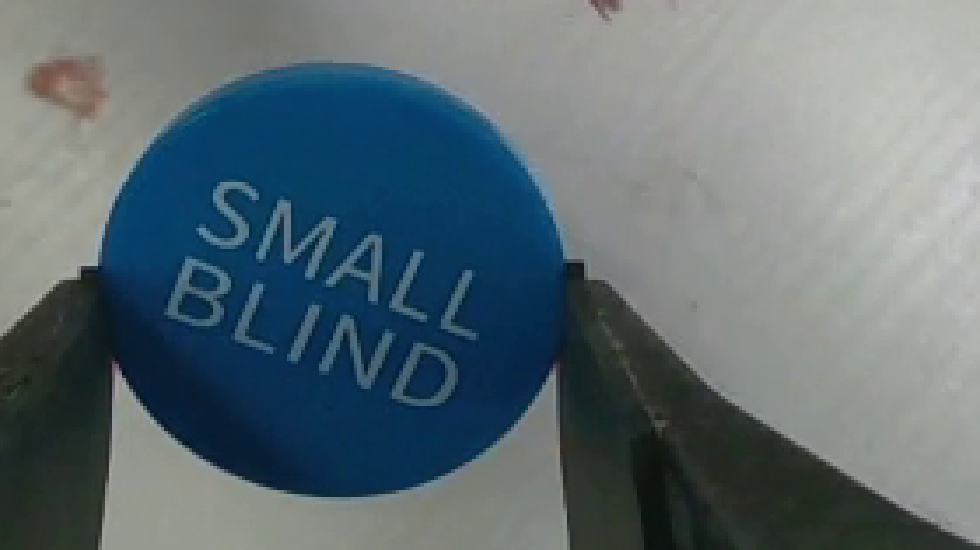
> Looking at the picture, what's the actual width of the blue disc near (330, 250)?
roughly 2 inches
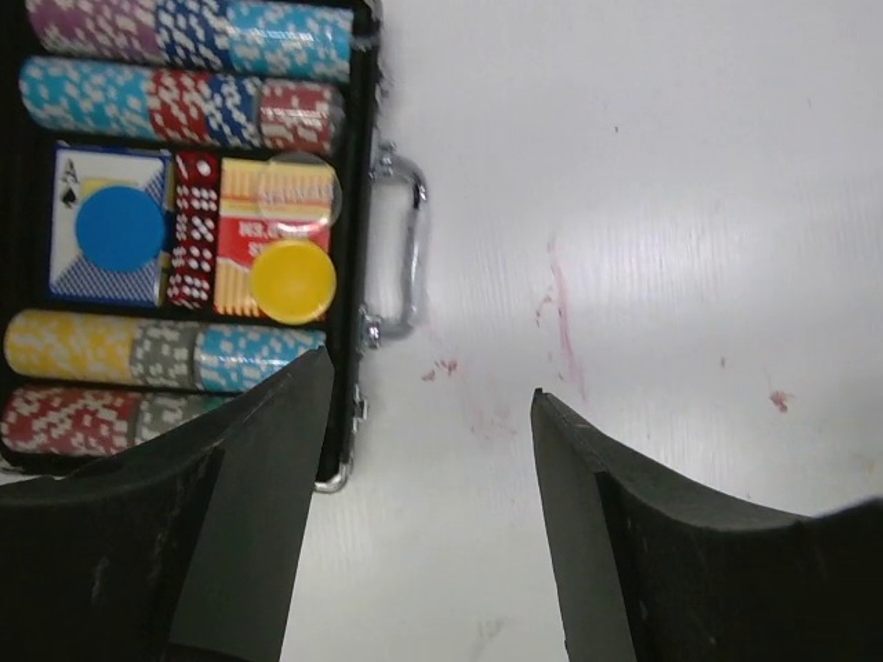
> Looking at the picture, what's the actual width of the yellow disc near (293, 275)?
roughly 2 inches
